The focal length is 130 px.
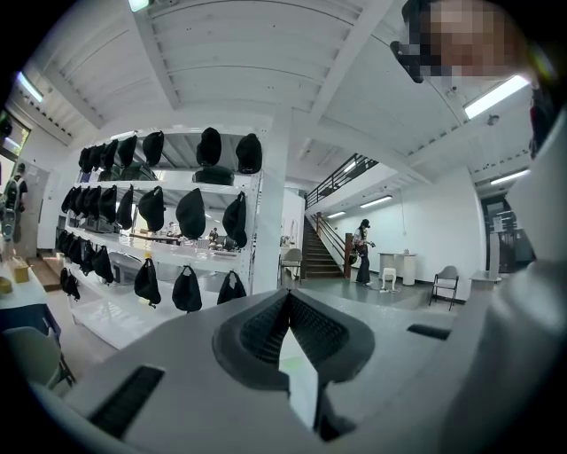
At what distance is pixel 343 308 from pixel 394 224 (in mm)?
4262

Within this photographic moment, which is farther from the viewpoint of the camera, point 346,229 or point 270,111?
point 346,229

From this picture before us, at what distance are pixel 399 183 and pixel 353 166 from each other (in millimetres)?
1417

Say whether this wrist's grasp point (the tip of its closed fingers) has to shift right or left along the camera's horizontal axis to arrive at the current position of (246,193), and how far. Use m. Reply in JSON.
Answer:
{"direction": "left", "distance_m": 0.222}

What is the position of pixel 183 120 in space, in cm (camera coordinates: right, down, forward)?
(-132.6, -135.1, 122.6)

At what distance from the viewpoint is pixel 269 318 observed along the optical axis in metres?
0.072

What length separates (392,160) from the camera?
174.7 cm

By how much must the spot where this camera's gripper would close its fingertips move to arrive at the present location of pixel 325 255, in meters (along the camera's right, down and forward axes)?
(1.207, 0.927, 3.802)

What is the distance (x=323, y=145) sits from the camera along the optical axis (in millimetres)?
3693

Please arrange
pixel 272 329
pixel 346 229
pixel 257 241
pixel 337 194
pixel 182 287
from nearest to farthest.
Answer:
pixel 272 329 < pixel 182 287 < pixel 257 241 < pixel 337 194 < pixel 346 229

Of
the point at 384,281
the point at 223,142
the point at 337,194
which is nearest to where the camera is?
the point at 223,142

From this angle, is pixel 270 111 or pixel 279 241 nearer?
pixel 279 241

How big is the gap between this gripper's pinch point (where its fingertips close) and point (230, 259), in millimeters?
725

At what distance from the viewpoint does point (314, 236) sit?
4.553 m

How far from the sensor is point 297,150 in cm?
438.6

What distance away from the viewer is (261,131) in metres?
0.785

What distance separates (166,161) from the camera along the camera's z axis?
1016 millimetres

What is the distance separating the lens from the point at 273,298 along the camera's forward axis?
84mm

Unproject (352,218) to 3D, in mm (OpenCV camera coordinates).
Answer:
(2437, -184, 4601)

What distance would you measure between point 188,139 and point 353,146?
1.999 metres

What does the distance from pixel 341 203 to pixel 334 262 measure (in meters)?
1.864

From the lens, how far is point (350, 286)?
2468 mm

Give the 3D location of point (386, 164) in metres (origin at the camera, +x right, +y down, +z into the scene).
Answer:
(1.744, -1.021, 1.875)

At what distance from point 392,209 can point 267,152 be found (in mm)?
3780

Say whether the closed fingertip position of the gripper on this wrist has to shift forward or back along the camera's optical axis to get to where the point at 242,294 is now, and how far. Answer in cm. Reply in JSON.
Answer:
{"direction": "forward", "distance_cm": 50.2}

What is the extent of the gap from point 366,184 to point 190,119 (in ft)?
11.983

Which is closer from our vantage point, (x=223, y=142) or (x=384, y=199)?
(x=223, y=142)
